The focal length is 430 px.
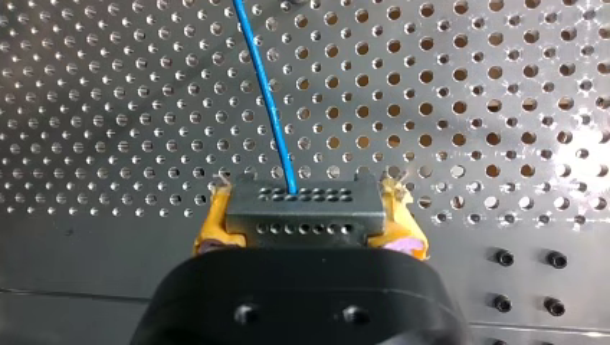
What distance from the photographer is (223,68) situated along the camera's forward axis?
0.991 feet

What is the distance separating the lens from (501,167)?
269mm

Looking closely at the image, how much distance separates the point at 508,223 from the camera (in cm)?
27.2

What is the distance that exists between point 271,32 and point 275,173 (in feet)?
0.32

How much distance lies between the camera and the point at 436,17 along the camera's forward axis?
0.27 metres

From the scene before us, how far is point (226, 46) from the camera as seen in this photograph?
0.30m

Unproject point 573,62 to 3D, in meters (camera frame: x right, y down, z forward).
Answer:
(0.159, -0.068, 0.254)

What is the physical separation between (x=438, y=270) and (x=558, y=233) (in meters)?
0.08

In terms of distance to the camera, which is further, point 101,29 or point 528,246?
point 101,29

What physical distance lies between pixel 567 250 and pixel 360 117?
15.3 centimetres

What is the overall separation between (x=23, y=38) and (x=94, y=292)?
0.21 metres

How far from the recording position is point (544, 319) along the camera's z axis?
273 millimetres

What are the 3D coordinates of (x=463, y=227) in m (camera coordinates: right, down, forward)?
(0.103, 0.032, 0.279)

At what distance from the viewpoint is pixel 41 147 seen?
1.127 ft

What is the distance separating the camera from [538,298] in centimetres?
27.3

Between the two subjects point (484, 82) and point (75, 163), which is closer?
point (484, 82)

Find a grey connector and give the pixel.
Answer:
[302,206]

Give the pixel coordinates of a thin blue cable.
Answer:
[266, 92]
